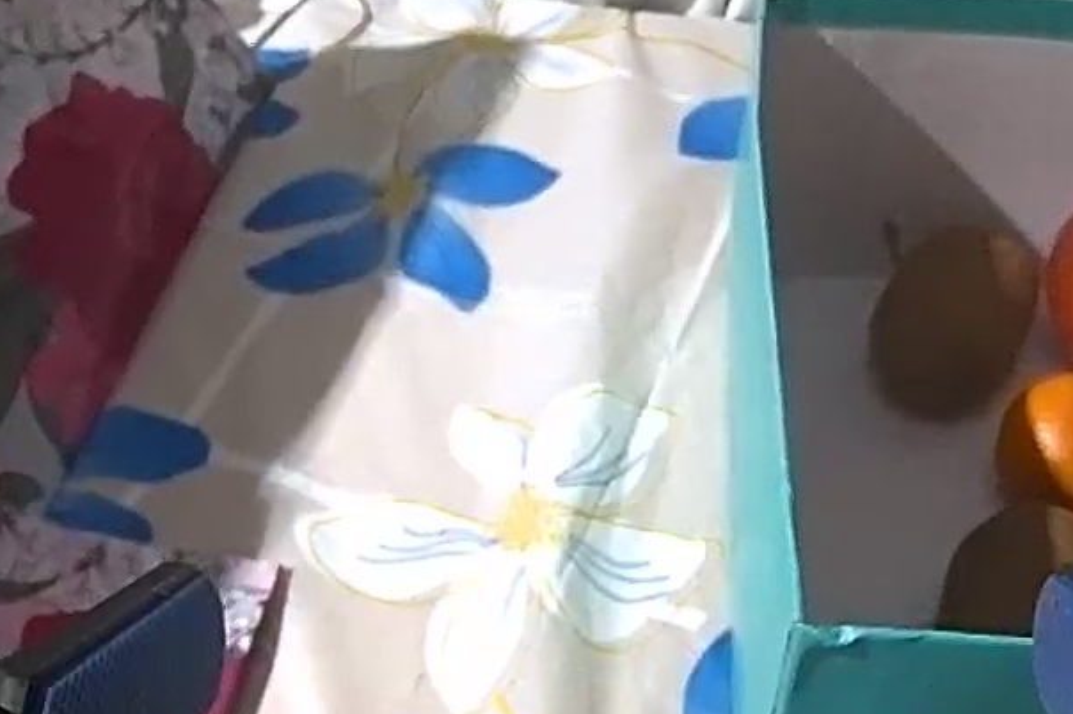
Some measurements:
(1) To drop the orange at x=1070, y=448 out of the shot soonest, which way should the camera pan, left or right?
[A] right [B] left
Solution: B
(2) Measuring sideways from the kiwi, which edge of the frame, left or right, could a ruler reach only in the longest distance?
[A] right [B] left
Solution: B
(3) Would the centre of the photo get closer to the kiwi if the kiwi were nudged slightly leftward?
[A] no [B] yes
Solution: B
(4) Turning the image 90 degrees clockwise, in which half would the orange at x=1070, y=448 land, top or bottom?
[A] top [B] bottom
Solution: B
